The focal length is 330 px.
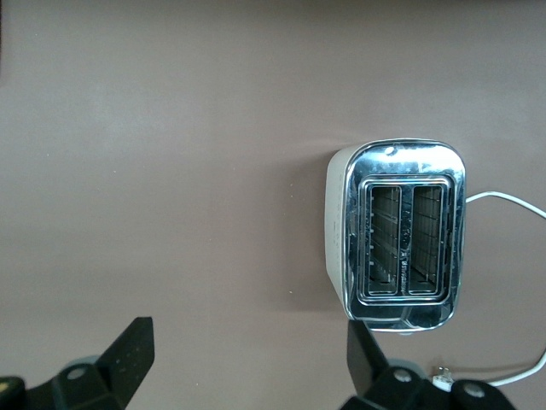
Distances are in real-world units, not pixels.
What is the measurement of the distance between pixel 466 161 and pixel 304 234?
314 millimetres

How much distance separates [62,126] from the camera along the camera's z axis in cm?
57.6

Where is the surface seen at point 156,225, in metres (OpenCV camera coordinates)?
(-0.214, 0.035, 0.596)

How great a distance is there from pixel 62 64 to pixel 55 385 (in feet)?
2.060

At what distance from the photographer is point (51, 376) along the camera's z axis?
24.71 inches

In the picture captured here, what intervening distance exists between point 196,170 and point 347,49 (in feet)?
1.091

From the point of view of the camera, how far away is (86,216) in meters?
0.593

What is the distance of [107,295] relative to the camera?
610 mm

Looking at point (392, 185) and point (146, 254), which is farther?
point (146, 254)

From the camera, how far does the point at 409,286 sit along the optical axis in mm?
427

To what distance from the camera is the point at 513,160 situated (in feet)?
1.902

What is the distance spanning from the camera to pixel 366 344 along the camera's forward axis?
124 millimetres

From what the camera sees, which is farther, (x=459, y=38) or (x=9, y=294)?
(x=9, y=294)

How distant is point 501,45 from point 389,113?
0.219m

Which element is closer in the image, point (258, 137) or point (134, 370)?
point (134, 370)

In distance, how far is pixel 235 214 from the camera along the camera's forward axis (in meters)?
0.593

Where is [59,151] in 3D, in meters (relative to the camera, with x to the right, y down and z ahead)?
(-0.383, -0.097, 0.580)
